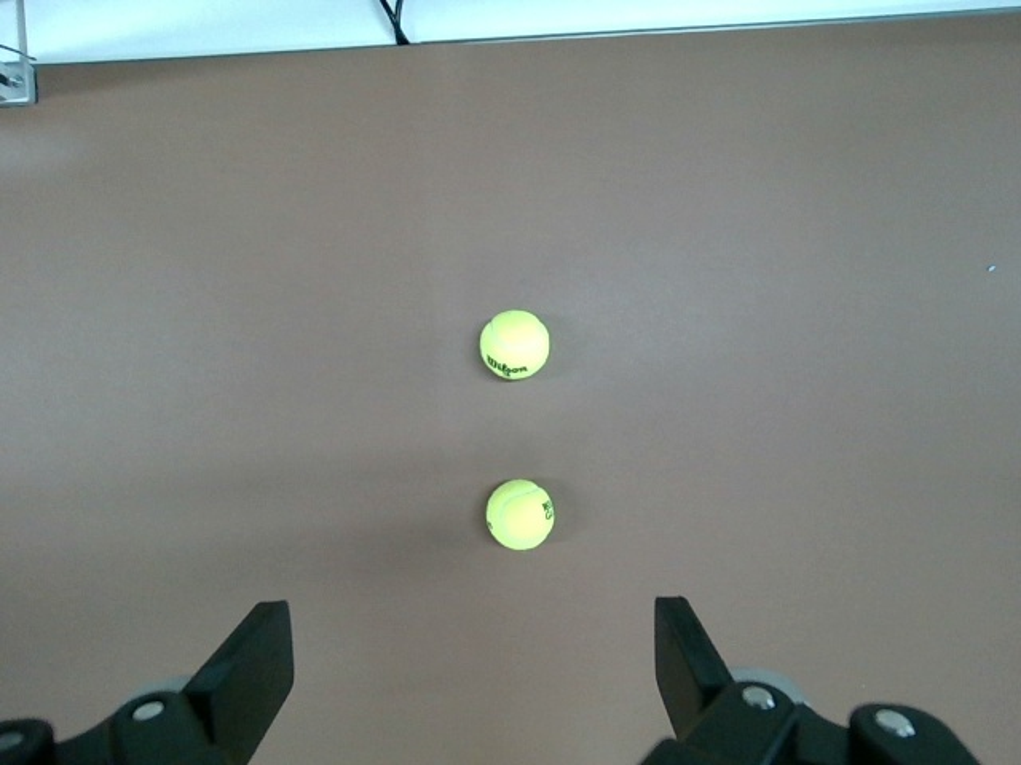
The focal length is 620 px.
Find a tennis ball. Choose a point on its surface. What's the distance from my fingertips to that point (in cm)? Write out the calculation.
Where the fingertips would meet: pixel (473, 609), depth ~ 16.4 cm
Tennis ball: pixel (519, 509), depth ~ 59.1 cm
Ahead = object depth - fingertip depth = 59.1 - 16.4 = 42.7 cm
Right of the fingertips ~ 1.6 cm
Down from the fingertips ~ 5.9 cm
Straight-line distance = sqrt(ahead**2 + right**2 + down**2) = sqrt(42.7**2 + 1.6**2 + 5.9**2) = 43.1 cm
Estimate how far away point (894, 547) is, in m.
0.64
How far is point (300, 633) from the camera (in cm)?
64.8
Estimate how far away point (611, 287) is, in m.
0.64
